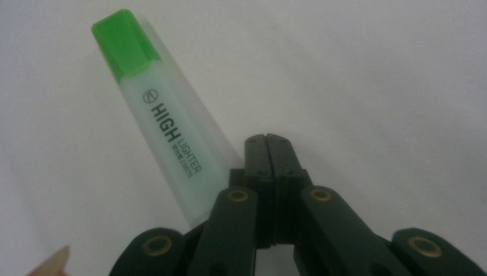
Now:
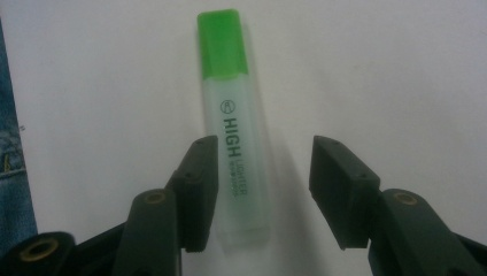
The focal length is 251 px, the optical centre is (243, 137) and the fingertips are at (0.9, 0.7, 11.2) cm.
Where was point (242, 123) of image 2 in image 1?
[171, 105]
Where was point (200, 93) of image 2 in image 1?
[123, 97]
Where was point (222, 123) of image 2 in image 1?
[150, 113]
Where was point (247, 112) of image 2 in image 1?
[172, 93]
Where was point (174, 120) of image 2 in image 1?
[104, 129]
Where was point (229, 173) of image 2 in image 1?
[175, 156]
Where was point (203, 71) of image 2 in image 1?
[115, 75]
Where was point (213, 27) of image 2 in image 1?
[107, 31]
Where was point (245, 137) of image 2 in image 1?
[177, 119]
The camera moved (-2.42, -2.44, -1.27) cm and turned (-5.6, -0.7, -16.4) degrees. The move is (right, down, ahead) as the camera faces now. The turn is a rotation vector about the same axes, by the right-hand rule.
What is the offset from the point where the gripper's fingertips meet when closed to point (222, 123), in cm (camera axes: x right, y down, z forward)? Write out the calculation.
Match in image 1: (150, 113)
Lens distortion: small
With the camera's turn undone = (150, 113) rotated by (5.6, 0.7, 16.4) degrees = (166, 63)
Shift in y = 63 - 123 = -60 px
Pixels from centre = 63 - 137 = -74 px
Depth = (focal length · move down - pixels from centre · move ahead) / shift = (251 · (-2.44) - (-74) · (-1.27)) / (-60) = (-612.44 - 93.98) / (-60) = -706.42 / (-60) = 11.8 cm
Right of the camera = (x - centre x) · depth / focal length = (222 - 243) · 11.8 / 251 = -1.0 cm
Down from the camera = (y - centre y) · depth / focal length = (123 - 137) · 11.8 / 251 = -0.7 cm
From the fingertips = (right, down, depth) - fingertips = (-1.0, -0.7, 11.8) - (0.9, 0.7, 11.2) = (-1.9, -1.4, 0.6) cm
Between the fingers? maybe
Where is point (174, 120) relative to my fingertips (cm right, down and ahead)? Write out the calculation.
Match in image 1: (104, 129)
Lens distortion: small
With the camera's turn undone = (104, 129) rotated by (5.6, 0.7, 16.4) degrees = (117, 66)
Shift in x = 117 - 174 = -57 px
Pixels from centre = 117 - 243 = -126 px
Depth = (focal length · move right - pixels from centre · move ahead) / shift = (251 · (-2.42) - (-126) · (-1.27)) / (-57) = (-607.42 - 160.02) / (-57) = -767.44 / (-57) = 13.5 cm
Right of the camera = (x - centre x) · depth / focal length = (174 - 243) · 13.5 / 251 = -3.7 cm
Down from the camera = (y - centre y) · depth / focal length = (120 - 137) · 13.5 / 251 = -0.9 cm
From the fingertips = (right, down, depth) - fingertips = (-3.7, -0.9, 13.5) - (0.9, 0.7, 11.2) = (-4.6, -1.6, 2.3) cm
Between the fingers? no
